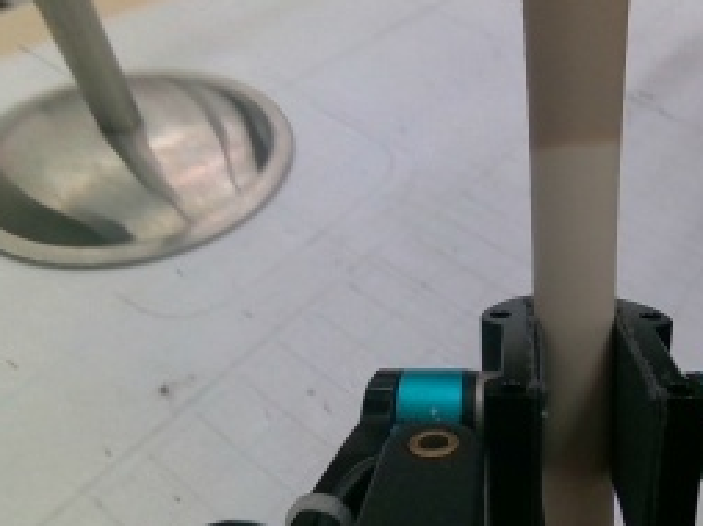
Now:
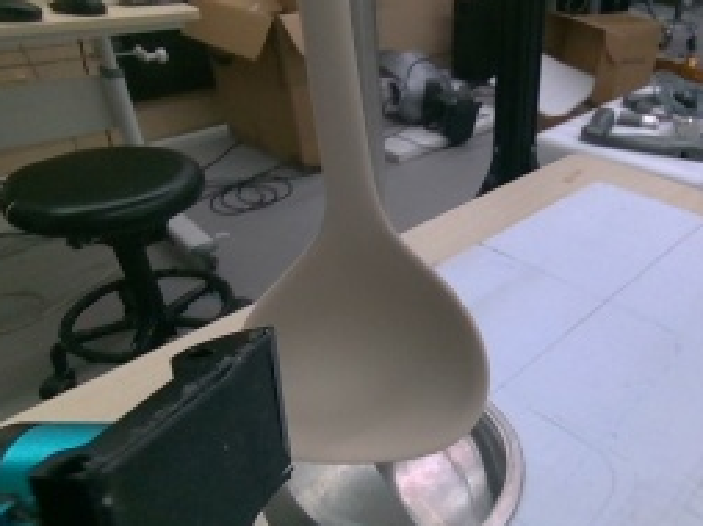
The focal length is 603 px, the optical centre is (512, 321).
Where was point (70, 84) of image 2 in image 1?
out of view
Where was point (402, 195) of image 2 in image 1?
out of view
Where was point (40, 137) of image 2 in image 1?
out of view
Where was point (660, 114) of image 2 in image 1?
out of view
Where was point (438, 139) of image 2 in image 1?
out of view
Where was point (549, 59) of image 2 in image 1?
out of view
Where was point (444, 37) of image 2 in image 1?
out of view
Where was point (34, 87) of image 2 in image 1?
out of view
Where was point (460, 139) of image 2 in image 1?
out of view
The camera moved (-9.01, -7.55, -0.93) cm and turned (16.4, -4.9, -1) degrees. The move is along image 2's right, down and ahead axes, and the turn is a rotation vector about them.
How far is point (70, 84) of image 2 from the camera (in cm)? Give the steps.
Match in image 1: out of view, so can't triangulate
Estimated depth ≈ 154.2 cm
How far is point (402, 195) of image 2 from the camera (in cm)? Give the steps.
Match in image 1: out of view, so can't triangulate
Estimated depth ≈ 209.4 cm
